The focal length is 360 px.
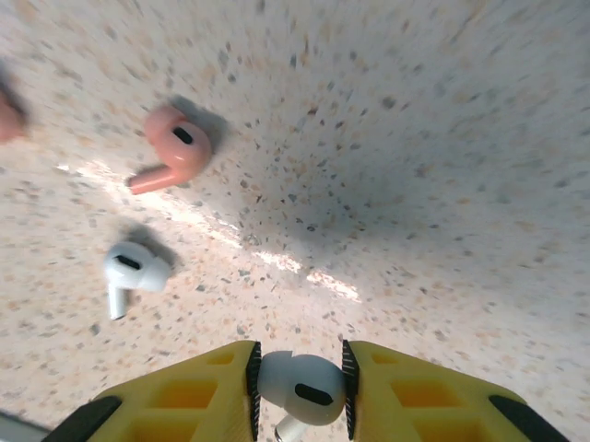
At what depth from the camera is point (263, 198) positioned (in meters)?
0.120

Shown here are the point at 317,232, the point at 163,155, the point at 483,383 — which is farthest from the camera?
the point at 317,232

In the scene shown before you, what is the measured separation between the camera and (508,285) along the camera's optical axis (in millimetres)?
128

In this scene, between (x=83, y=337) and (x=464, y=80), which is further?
(x=83, y=337)

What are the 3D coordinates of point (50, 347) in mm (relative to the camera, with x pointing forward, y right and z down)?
(146, -100, 50)

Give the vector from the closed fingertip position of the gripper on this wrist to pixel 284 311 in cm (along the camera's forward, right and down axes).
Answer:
(4.2, -0.6, -0.2)

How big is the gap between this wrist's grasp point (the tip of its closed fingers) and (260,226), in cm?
4.8

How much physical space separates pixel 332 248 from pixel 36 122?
0.343ft

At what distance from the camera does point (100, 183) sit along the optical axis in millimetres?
121

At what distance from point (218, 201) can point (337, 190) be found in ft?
0.130

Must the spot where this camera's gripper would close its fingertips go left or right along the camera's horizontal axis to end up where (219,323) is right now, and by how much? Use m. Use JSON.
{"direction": "left", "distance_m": 0.031}

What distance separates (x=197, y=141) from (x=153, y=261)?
0.153 feet

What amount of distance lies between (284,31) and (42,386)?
0.171 metres

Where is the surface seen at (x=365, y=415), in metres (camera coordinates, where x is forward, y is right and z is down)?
(0.067, 0.013, 0.036)

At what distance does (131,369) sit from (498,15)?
0.586 ft

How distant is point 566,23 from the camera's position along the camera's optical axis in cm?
9.9

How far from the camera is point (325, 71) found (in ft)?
0.348

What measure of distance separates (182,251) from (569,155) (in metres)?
0.131

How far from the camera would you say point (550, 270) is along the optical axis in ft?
0.412

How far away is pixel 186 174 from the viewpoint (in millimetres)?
111

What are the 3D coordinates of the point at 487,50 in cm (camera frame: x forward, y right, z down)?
(10.2, 5.5, -5.0)

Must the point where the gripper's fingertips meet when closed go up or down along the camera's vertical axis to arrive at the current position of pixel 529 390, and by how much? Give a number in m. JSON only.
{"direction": "down", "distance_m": 0.033}

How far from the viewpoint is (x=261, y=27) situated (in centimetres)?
10.3

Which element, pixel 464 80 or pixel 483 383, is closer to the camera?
pixel 483 383

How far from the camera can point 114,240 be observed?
12.8cm

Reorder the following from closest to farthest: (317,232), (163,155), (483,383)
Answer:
(483,383) → (163,155) → (317,232)

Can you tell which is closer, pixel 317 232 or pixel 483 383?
pixel 483 383
